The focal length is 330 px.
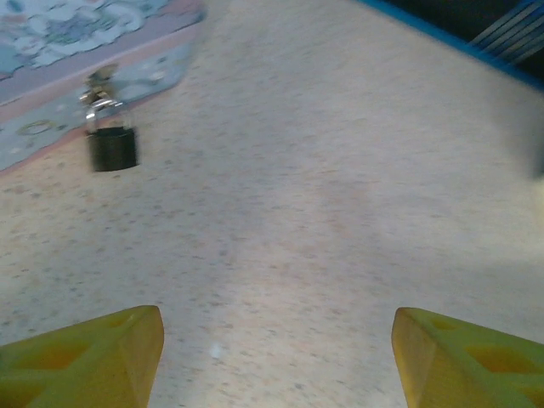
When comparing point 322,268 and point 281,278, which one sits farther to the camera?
point 322,268

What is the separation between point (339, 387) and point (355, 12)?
43.3 centimetres

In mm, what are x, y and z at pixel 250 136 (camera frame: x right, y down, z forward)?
(-20, -61, 300)

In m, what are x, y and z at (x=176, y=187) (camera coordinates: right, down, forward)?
(-0.074, -0.013, 0.257)

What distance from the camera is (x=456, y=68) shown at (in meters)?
0.499

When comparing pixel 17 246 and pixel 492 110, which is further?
pixel 492 110

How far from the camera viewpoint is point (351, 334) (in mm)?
286

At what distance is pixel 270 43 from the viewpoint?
0.345 m

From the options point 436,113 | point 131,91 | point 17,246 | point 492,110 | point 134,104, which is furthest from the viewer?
point 492,110

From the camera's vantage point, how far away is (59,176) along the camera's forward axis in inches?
8.80

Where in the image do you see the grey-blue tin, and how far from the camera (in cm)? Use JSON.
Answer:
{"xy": [85, 51], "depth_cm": 17.9}

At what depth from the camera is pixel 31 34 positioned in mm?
170

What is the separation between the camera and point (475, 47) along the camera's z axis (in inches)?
22.08

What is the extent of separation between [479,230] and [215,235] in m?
0.336

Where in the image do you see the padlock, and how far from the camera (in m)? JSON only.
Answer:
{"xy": [110, 140], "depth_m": 0.220}

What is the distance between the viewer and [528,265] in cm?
43.0

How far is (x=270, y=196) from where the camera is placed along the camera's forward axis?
0.954ft

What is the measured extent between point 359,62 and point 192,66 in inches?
8.37

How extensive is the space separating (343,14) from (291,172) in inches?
9.66
